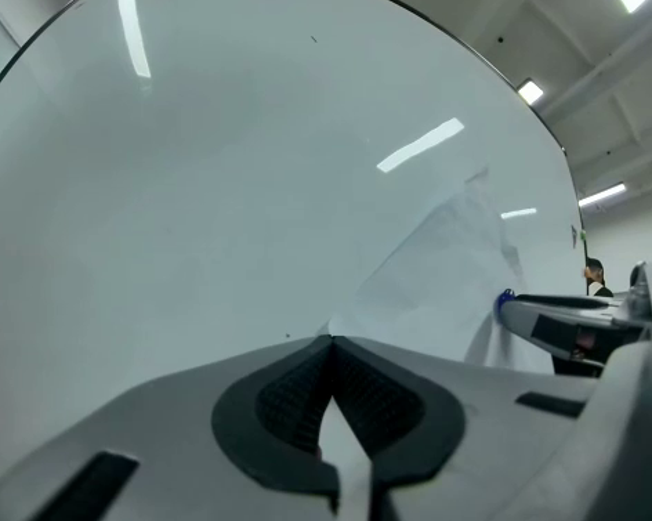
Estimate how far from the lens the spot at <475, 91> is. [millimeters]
Roughly 214 millimeters.
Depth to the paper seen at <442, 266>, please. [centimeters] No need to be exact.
Roughly 15 centimeters.
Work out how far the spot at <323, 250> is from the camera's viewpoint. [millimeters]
Roughly 125 millimeters.
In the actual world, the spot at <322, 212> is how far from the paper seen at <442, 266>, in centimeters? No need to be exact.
Roughly 10 centimeters.
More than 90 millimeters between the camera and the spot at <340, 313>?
Yes.
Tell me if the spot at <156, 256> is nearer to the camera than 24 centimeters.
Yes.
